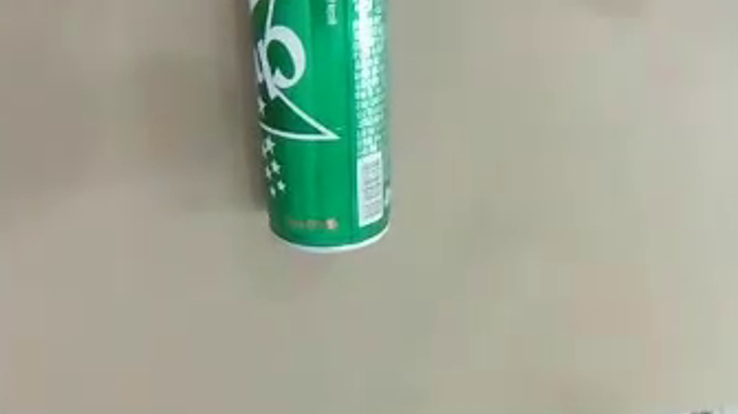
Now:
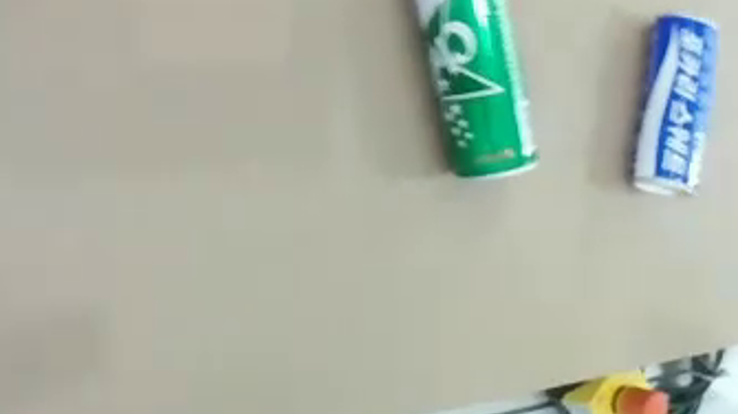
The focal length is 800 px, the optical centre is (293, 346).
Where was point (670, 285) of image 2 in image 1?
[581, 354]
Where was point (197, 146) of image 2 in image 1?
out of view
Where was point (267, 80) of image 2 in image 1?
out of view
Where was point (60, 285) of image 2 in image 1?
out of view
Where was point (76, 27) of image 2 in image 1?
out of view
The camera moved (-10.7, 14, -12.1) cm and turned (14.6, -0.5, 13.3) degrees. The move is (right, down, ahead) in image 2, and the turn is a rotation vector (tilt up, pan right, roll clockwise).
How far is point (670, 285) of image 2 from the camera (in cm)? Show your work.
Match in image 1: (581, 354)
Lens distortion: too large to triangulate
Estimated depth: about 61.8 cm
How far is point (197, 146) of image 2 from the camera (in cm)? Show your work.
Match in image 1: out of view, so can't triangulate
Estimated depth: about 40.2 cm
